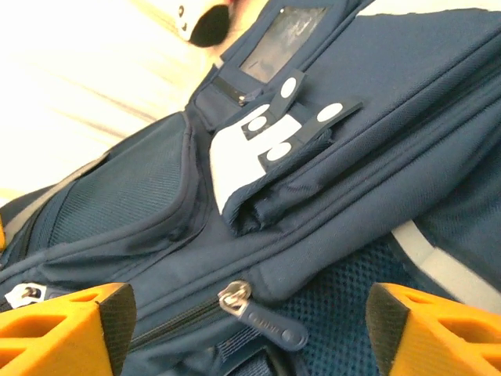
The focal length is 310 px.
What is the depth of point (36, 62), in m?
0.65
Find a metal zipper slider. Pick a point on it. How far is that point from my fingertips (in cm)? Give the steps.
Where the fingertips would meet: pixel (250, 297), depth ≈ 9.4 cm
Metal zipper slider: pixel (287, 333), depth ≈ 12.5 cm
Forward = object depth - fingertip depth = 12.5 - 9.4 = 3.1 cm
Right of the fingertips ≈ 1.5 cm
Down from the fingertips ≈ 2.6 cm
Straight-line distance = √(forward² + right² + down²) = √(3.1² + 1.5² + 2.6²) = 4.3 cm
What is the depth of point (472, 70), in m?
0.13
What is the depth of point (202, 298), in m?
0.14
